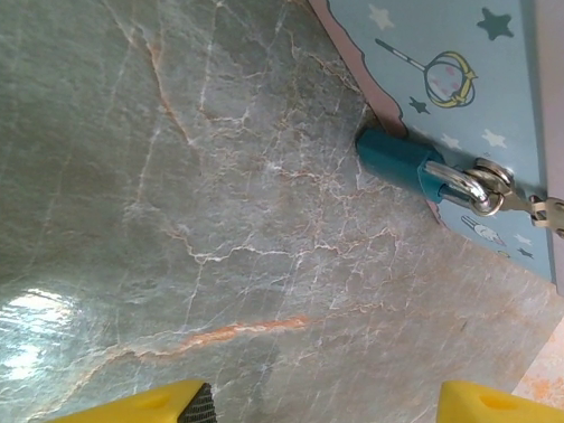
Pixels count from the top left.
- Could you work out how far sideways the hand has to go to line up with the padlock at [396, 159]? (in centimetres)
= right 2.1
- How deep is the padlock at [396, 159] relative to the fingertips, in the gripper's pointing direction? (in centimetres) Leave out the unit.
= 5.9
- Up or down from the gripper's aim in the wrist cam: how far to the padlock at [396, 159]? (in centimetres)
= up 3.6
